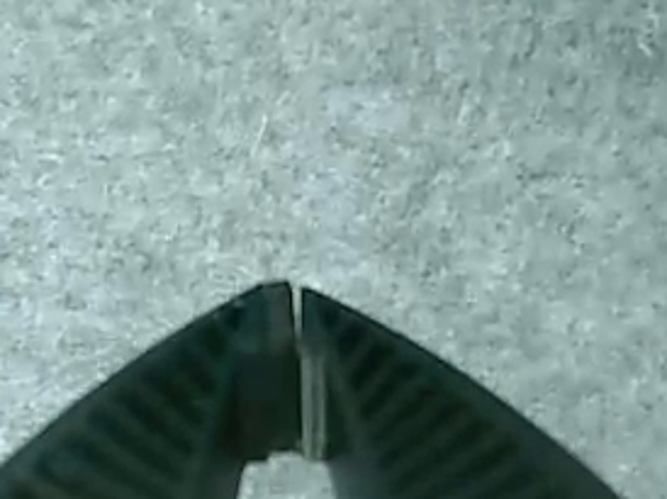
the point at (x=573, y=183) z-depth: 7.7in
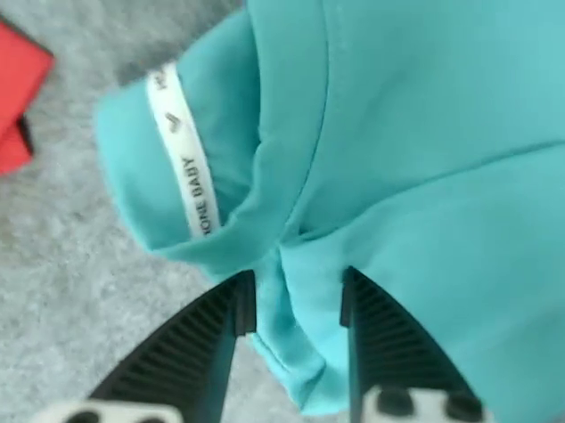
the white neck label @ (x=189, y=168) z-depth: 4.8in
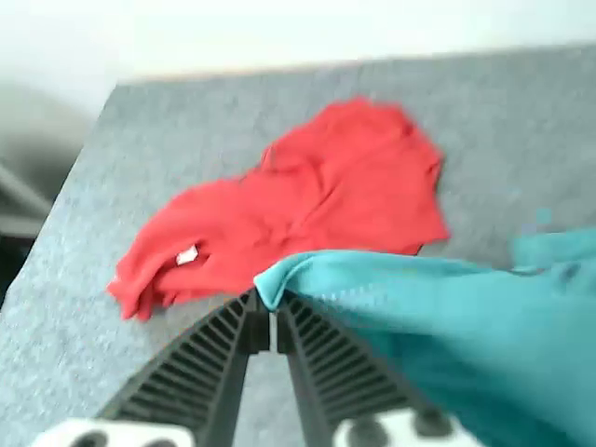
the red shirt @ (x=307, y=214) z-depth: 14.3in
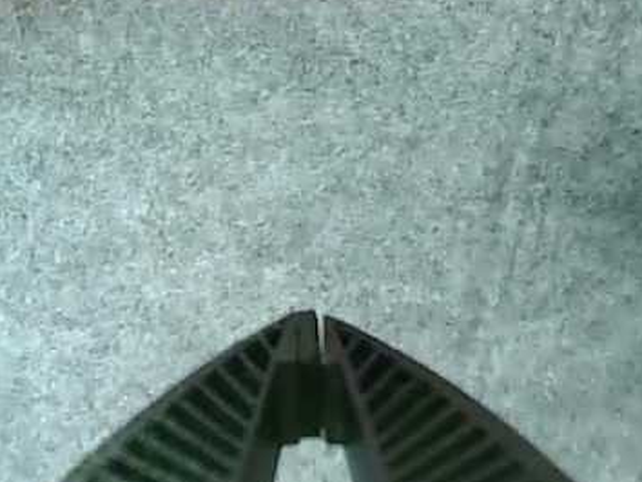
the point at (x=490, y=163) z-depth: 9.1in
